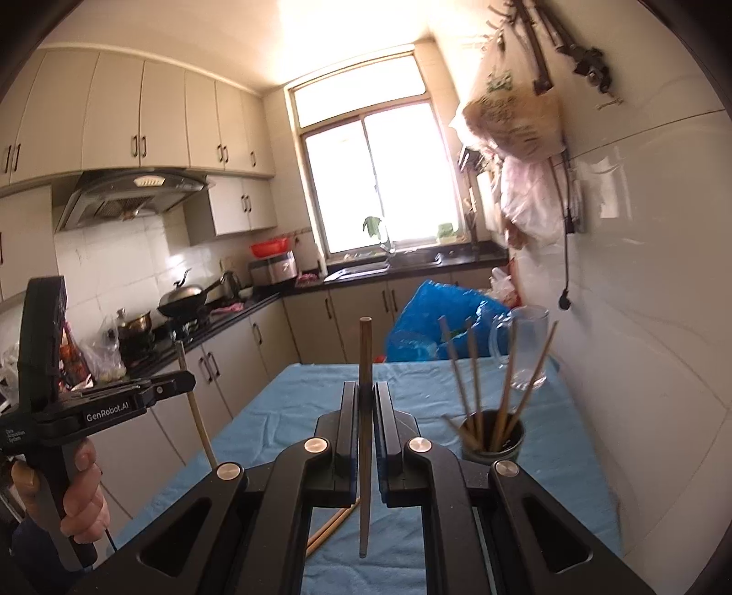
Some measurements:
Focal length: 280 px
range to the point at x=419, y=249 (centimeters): 202.5
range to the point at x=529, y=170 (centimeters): 55.8
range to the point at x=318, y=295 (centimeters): 174.1
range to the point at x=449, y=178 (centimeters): 181.8
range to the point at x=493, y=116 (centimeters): 41.9
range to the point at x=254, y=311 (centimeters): 155.3
